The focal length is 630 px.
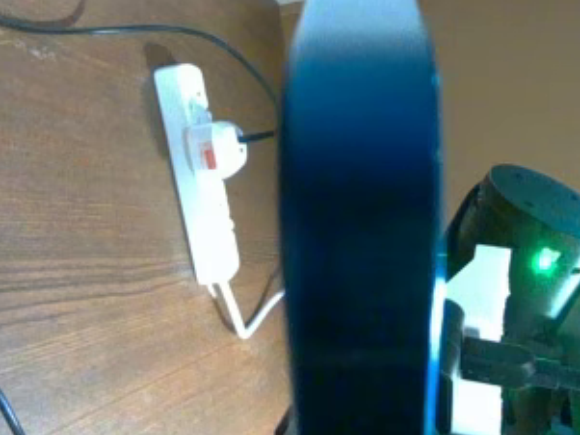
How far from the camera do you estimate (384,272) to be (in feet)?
0.166

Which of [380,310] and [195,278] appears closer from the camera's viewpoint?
[380,310]

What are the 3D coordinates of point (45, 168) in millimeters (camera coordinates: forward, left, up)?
(421, 154, 32)

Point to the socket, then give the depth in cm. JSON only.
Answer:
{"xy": [197, 179], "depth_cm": 59.0}

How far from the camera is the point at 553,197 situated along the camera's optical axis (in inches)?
10.02

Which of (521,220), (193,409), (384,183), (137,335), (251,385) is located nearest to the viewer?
(384,183)

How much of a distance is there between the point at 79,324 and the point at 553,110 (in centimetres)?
75.3

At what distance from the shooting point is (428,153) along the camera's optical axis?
5.0cm

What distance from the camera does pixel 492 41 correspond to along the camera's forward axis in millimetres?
938

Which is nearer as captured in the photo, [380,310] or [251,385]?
[380,310]

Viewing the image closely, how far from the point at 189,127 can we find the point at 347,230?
0.543 meters

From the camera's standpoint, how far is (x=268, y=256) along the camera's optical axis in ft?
2.695

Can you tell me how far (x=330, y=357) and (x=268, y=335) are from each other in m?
0.744

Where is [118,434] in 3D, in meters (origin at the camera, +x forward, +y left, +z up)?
(0.458, 0.118, -0.152)

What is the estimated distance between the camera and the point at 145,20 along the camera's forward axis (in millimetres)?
579

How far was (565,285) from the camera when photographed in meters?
0.240

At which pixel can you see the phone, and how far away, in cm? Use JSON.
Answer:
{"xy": [363, 208], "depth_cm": 5.0}

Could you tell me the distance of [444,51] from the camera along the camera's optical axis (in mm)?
961

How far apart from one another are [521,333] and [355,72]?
0.738 feet
